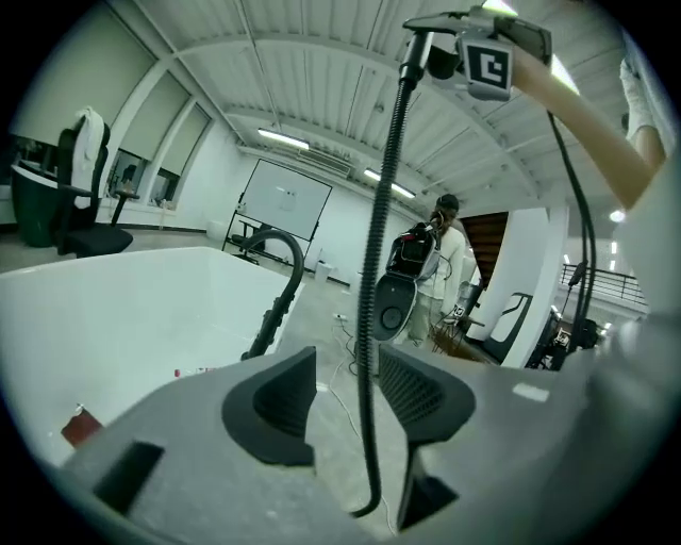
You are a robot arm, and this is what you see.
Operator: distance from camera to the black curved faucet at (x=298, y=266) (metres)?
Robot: Roughly 0.36 metres from the viewpoint.
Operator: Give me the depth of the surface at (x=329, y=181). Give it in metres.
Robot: About 4.03 metres from the camera.
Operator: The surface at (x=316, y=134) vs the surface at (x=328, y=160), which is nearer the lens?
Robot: It's the surface at (x=316, y=134).
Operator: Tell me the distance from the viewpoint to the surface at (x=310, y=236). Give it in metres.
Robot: Looks like 2.35 metres.
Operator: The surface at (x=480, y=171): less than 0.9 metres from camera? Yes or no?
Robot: no
